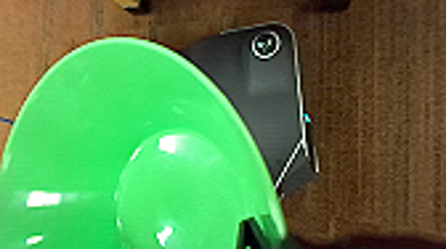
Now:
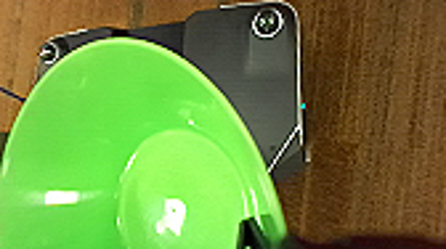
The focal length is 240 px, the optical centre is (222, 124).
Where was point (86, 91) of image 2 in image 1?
moved
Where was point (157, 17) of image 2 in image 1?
hidden
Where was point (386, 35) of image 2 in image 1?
[398, 113]
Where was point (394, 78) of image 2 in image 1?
[411, 157]
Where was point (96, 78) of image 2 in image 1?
moved
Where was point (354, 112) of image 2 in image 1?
[373, 192]
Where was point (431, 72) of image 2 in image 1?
out of view
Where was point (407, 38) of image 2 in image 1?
[420, 116]
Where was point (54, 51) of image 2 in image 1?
hidden
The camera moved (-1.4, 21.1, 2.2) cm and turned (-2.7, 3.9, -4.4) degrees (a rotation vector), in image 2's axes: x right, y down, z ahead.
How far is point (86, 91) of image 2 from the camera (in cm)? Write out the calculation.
Match in image 1: it moved, so can't triangulate
Depth by eye ≈ 17.3 cm
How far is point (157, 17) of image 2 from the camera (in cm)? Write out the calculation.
Match in image 1: hidden, so can't triangulate
Depth by eye ≈ 84.0 cm
